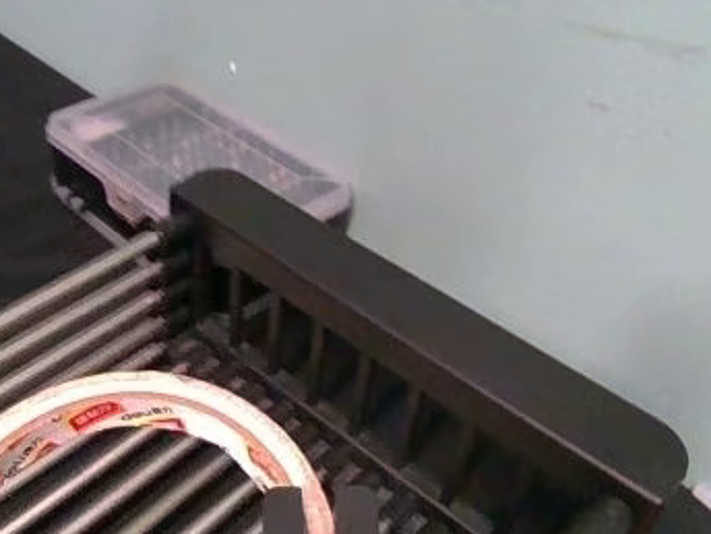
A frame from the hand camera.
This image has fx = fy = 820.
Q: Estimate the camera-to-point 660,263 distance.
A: Estimated at 0.323m.
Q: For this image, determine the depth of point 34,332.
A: Maybe 0.300m.
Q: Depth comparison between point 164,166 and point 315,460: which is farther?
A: It's point 164,166.
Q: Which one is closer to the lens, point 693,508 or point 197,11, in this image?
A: Point 693,508 is closer to the camera.
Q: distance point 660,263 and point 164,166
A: ~0.241m
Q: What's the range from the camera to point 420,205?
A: Approximately 0.401m.
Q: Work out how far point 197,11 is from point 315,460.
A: 0.270m or so.
